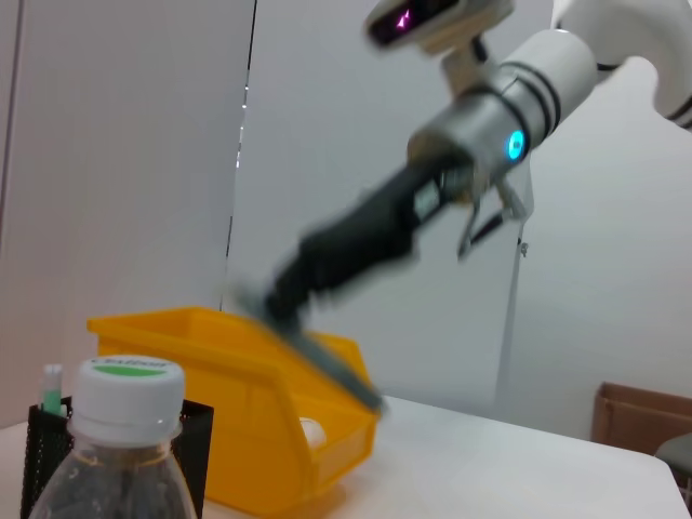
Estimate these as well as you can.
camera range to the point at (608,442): 249.3 cm
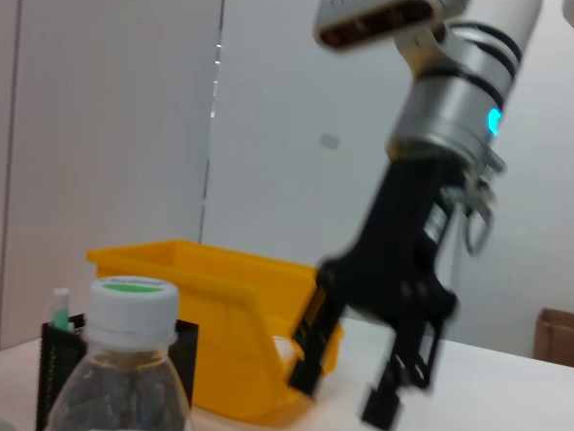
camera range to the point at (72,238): 68.0 cm
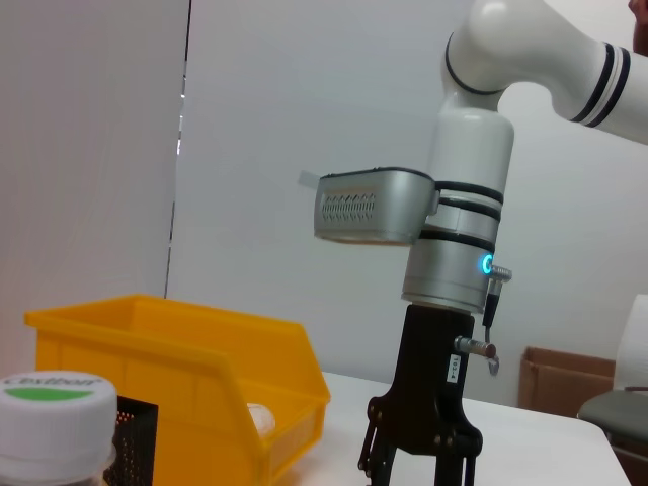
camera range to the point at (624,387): 208.0 cm
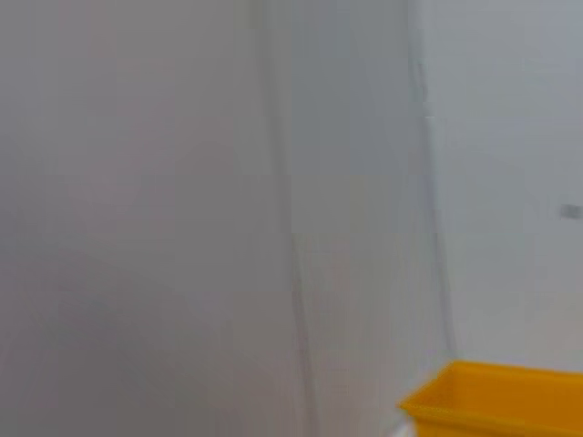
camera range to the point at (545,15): 79.2 cm
